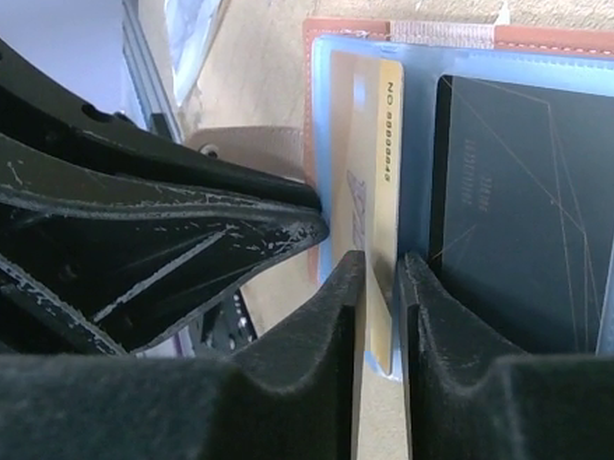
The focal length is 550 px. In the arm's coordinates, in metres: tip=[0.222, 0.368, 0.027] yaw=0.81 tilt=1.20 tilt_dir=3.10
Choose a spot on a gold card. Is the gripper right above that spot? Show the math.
Gold card: pixel (379, 160)
Going straight down, the gripper lands at: (381, 260)
Error right in the picture ≈ 0.003 m
Error up in the picture ≈ 0.027 m
Picture right, in the arm's axes = (cos(yaw), sin(yaw)) = (cos(0.81), sin(0.81)) = (0.689, 0.724)
Picture up, in the arm's axes = (-sin(yaw), cos(yaw)) = (-0.724, 0.689)
Move = error right · picture right + error up · picture up = 0.003 · (0.689, 0.724) + 0.027 · (-0.724, 0.689) = (-0.017, 0.021) m
Target = tip + move = (0.222, 0.368) + (-0.017, 0.021) = (0.205, 0.389) m
Distance to move = √((-0.017)² + 0.021²) = 0.027 m
Lined up (within 0.02 m)? 0.027 ≥ 0.02, so no
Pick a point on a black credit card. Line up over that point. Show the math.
Black credit card: pixel (530, 209)
Going straight down, the gripper lands at: (381, 260)
Error right in the picture ≈ 0.050 m
Error up in the picture ≈ 0.019 m
Picture right, in the arm's axes = (cos(yaw), sin(yaw)) = (cos(0.81), sin(0.81)) = (0.689, 0.724)
Picture up, in the arm's axes = (-sin(yaw), cos(yaw)) = (-0.724, 0.689)
Move = error right · picture right + error up · picture up = 0.050 · (0.689, 0.724) + 0.019 · (-0.724, 0.689) = (0.021, 0.049) m
Target = tip + move = (0.222, 0.368) + (0.021, 0.049) = (0.243, 0.417) m
Distance to move = √(0.021² + 0.049²) = 0.053 m
Lined up before the move (within 0.02 m)? 0.053 ≥ 0.02, so no
